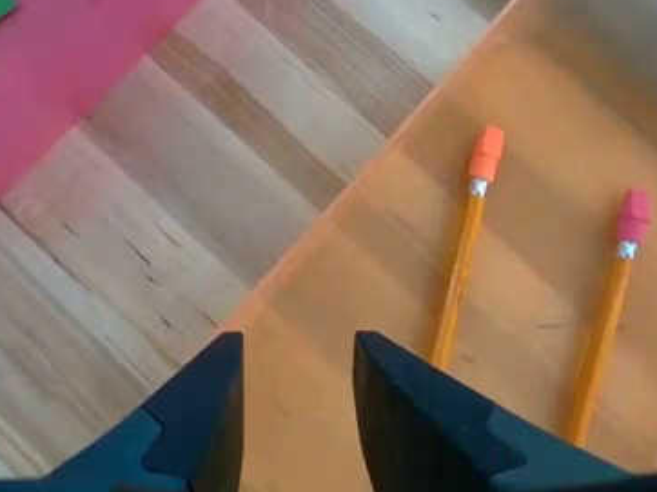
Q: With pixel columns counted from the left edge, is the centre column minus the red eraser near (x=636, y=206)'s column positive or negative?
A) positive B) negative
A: B
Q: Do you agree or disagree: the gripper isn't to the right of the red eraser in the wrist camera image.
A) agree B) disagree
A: A
